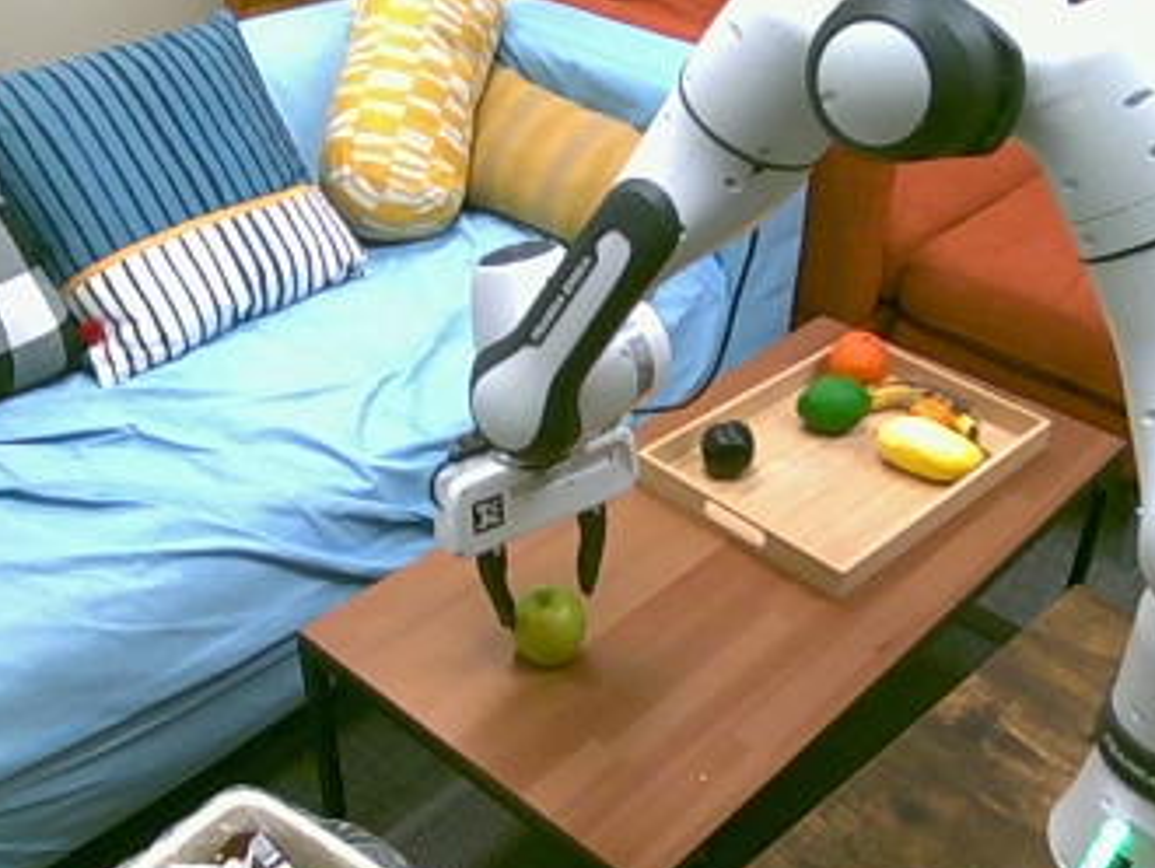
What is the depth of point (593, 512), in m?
1.275
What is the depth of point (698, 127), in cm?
91.1
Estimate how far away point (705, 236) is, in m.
0.939
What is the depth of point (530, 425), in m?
1.027
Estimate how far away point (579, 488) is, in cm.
124.6
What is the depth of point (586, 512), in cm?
127.0
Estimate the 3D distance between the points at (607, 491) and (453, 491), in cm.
16.3
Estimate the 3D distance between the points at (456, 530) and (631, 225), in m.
0.357
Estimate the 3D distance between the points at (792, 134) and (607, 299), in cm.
16.7
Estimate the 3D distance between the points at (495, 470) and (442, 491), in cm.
4.8
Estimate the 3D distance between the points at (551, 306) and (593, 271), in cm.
4.6
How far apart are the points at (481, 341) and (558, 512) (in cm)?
18.3
